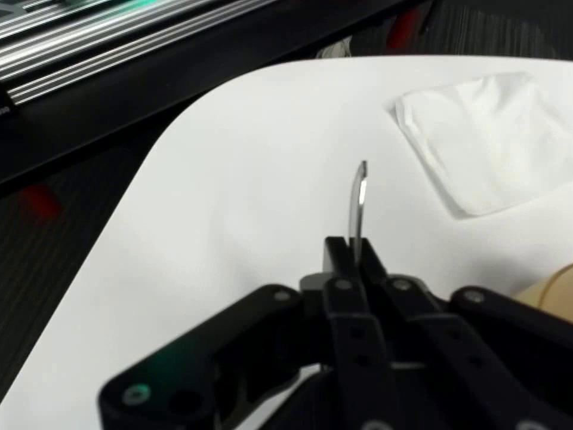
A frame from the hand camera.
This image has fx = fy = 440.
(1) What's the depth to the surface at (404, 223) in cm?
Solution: 28.9 cm, roughly.
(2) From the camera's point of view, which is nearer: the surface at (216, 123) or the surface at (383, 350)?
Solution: It looks like the surface at (383, 350) is nearer.
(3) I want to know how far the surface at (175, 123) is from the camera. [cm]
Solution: I'd estimate 30.7 cm.
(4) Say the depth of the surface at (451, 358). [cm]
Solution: Approximately 9.1 cm.
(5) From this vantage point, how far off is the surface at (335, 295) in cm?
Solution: 12.3 cm or so.
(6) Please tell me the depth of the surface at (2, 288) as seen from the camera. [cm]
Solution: Close to 97.5 cm.
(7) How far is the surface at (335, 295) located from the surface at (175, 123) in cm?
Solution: Roughly 22.4 cm.
